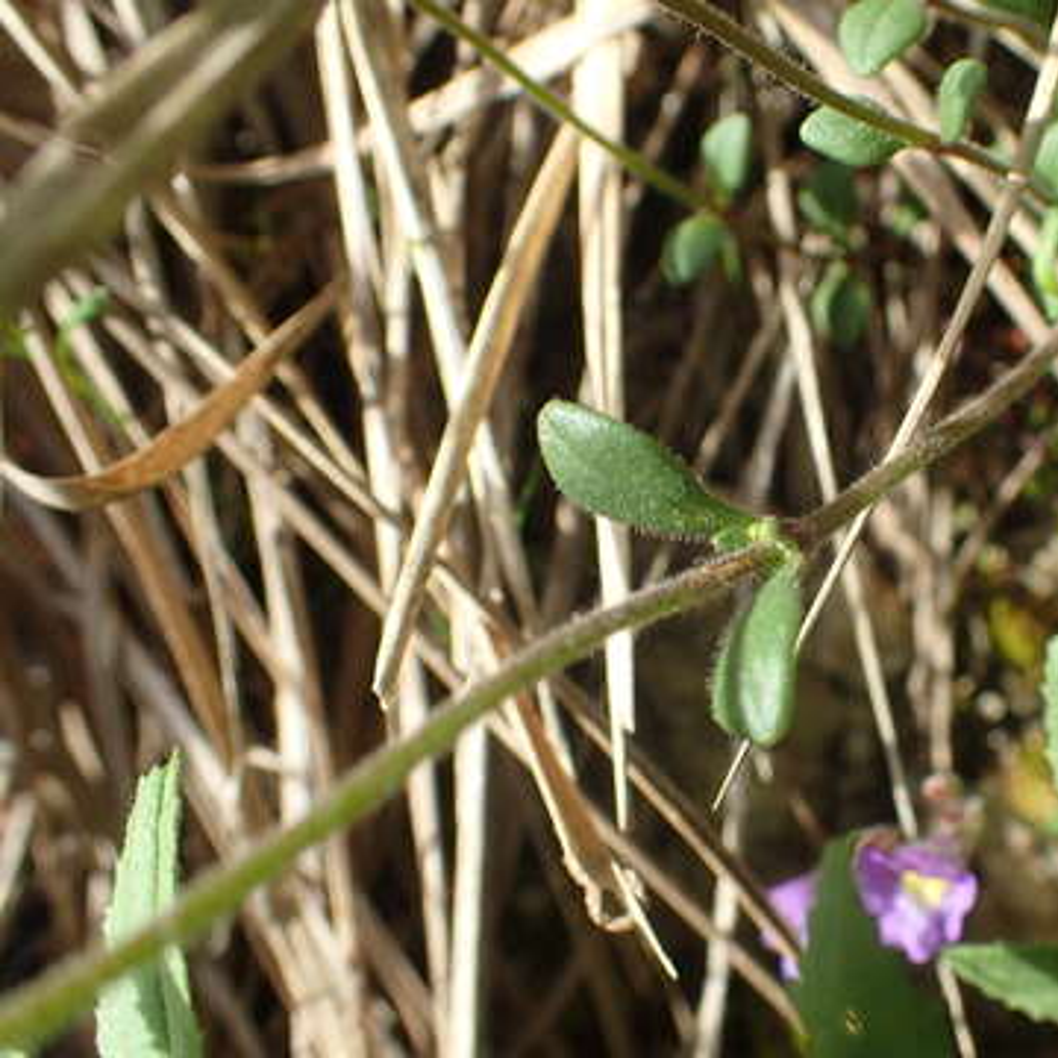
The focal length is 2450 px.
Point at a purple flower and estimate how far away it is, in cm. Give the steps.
Pixel: (891, 897)
Edges: (777, 909), (977, 889)
Size in pixels = √((977 - 777)² + (909 - 889)²) = 201 px
Actual size ≈ 1.3 cm
Distance = focal length · actual size / size in pixels = 2450 · 1.3 / 201 = 15.8 cm
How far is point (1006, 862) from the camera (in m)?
0.184
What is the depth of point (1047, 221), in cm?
14.8
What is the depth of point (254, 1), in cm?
9.4
